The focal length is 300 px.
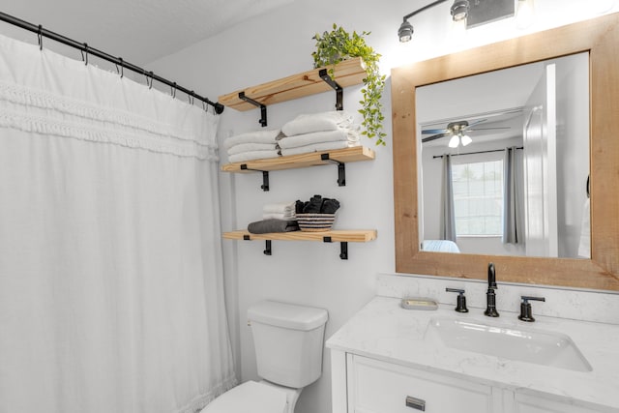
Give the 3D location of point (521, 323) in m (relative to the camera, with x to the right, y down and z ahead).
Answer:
(0.74, 0.41, 1.03)

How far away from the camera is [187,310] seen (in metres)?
1.58

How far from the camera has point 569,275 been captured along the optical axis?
1.04m

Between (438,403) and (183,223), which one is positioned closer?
(438,403)

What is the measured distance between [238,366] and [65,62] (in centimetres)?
180

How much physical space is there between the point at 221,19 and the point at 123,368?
1.85 metres

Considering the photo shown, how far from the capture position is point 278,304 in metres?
1.63

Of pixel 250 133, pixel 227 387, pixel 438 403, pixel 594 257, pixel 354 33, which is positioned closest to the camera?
pixel 438 403

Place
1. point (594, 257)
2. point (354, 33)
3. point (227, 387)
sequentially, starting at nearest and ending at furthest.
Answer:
point (594, 257), point (354, 33), point (227, 387)

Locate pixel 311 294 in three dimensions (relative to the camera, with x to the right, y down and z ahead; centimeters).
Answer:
(1, 47, 158)

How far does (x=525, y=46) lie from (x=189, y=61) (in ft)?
6.08

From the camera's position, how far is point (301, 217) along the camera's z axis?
1357mm

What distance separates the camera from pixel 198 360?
1.62 m

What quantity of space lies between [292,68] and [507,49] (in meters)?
0.97

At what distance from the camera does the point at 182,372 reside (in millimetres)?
1522

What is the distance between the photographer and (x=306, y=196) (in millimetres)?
1581

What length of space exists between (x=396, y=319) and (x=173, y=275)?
1.11 metres

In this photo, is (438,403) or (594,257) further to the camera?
(594,257)

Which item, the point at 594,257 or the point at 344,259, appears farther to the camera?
the point at 344,259

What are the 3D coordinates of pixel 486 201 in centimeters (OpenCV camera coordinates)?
(71, -2, 118)

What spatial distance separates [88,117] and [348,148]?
3.56ft

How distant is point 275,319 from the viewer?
1.45 m

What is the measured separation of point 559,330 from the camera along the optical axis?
0.96m
